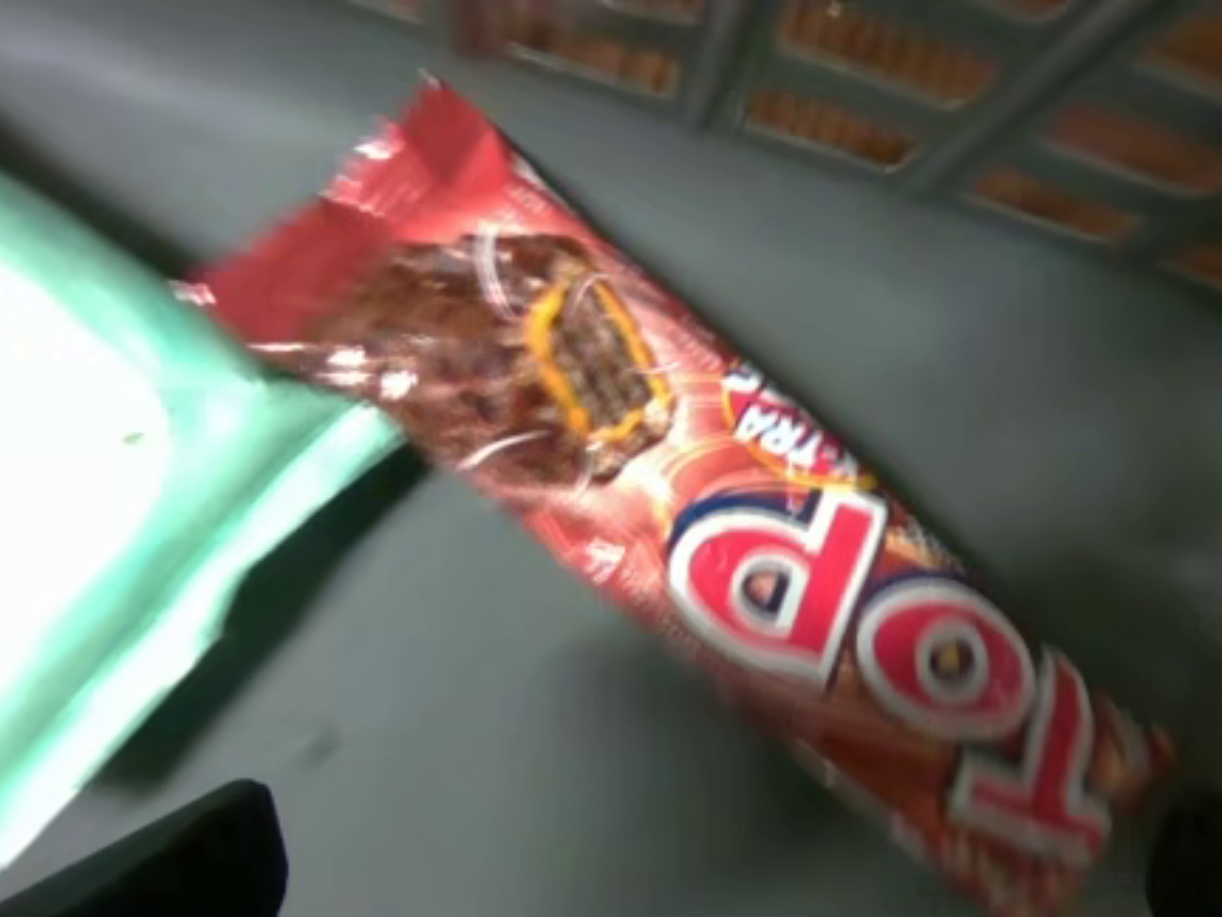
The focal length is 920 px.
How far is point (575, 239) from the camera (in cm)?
14.3
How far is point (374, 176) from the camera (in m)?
0.139
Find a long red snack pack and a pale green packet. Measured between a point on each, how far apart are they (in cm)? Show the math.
Long red snack pack: pixel (437, 295), depth ≈ 13.8 cm
Pale green packet: pixel (60, 457), depth ≈ 12.4 cm
Offset in the image plane ≈ 5.3 cm
Depth offset = 13.8 − 12.4 = 1.4 cm
Total distance = √(offset in the image plane² + depth offset²) = √(5.3² + 1.4²) = 5.5 cm
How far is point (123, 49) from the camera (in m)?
0.136
